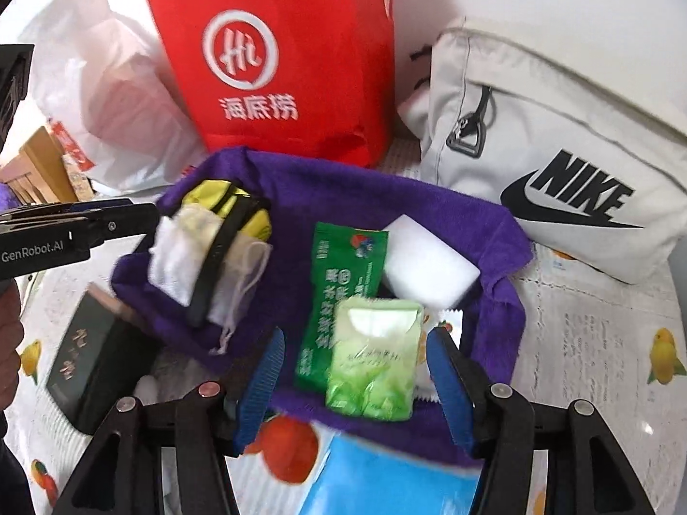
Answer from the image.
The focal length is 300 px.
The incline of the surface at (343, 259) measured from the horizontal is 16 degrees.
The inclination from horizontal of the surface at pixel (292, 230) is 1 degree.
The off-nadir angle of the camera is 35 degrees.
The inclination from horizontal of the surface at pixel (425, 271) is 5 degrees.
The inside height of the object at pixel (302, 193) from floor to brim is 3.4cm.
